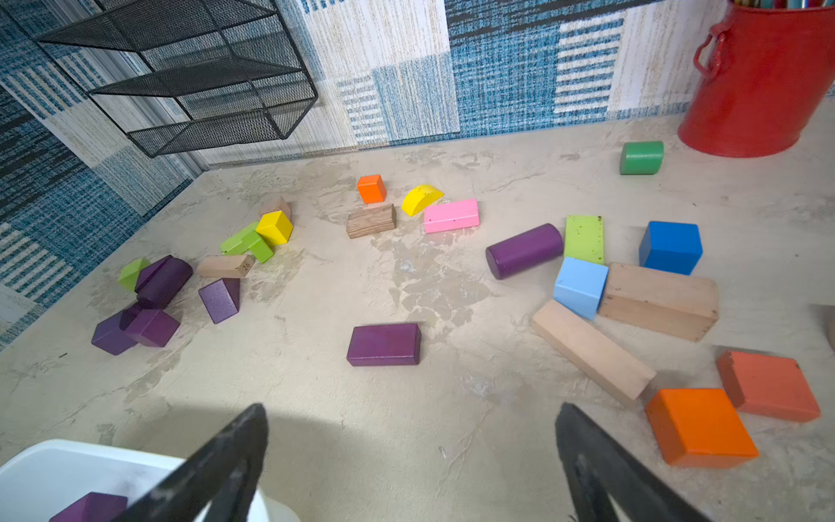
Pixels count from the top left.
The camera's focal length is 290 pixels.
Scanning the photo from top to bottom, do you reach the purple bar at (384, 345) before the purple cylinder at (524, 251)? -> no
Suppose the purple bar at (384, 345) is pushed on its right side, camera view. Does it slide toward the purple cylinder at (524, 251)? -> no
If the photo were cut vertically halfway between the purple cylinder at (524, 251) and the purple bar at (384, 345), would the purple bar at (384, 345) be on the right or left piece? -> left
